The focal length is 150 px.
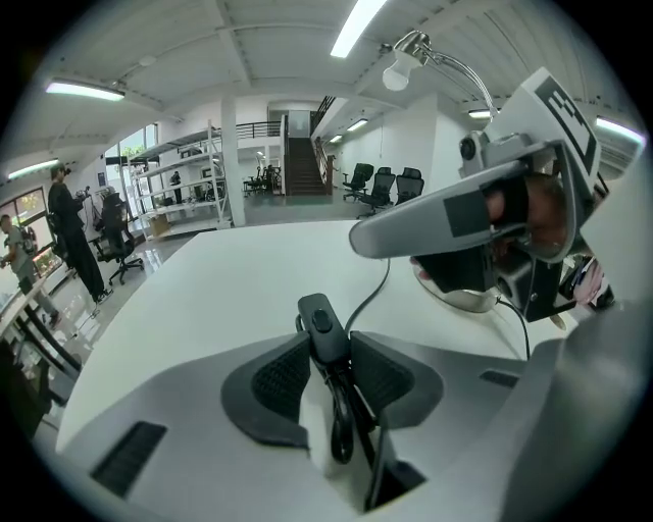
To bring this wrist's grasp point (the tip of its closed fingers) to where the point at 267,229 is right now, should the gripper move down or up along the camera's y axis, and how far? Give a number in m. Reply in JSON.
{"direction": "up", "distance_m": 0.129}

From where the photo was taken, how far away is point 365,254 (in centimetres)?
9.9

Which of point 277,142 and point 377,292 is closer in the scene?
point 377,292

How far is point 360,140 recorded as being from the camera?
4096 millimetres

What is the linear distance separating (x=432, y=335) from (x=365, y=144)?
5298 mm

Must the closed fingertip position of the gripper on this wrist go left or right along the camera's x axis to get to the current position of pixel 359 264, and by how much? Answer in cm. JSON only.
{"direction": "right", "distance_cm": 4.6}

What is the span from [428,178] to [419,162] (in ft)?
1.318

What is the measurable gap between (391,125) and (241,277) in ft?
14.706

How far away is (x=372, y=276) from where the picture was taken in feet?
0.725

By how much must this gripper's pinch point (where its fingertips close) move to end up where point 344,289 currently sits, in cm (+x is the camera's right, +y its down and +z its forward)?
(1.5, -1.3, 8.9)

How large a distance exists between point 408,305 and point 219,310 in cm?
23.1

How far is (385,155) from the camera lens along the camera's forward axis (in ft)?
11.036

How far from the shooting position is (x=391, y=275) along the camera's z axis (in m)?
0.223

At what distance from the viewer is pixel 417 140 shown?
234.9 cm

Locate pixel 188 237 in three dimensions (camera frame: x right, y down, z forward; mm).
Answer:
(-2618, -411, 2309)

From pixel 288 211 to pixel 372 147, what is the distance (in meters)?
3.010

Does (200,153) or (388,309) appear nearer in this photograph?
(388,309)

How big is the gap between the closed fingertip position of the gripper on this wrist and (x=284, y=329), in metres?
0.065

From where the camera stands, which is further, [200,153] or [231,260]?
[200,153]

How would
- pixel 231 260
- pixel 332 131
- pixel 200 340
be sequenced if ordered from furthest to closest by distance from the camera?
1. pixel 332 131
2. pixel 231 260
3. pixel 200 340

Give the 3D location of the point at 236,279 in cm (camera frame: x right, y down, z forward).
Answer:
(-13.7, 3.2, 21.1)

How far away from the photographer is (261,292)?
192mm

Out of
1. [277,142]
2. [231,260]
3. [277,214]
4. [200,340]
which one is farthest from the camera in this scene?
[277,142]

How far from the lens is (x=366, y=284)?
0.205 m

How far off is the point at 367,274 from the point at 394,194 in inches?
153.91

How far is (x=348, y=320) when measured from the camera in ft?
0.510

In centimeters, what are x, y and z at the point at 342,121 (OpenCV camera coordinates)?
(45.3, -406.3, 364.7)
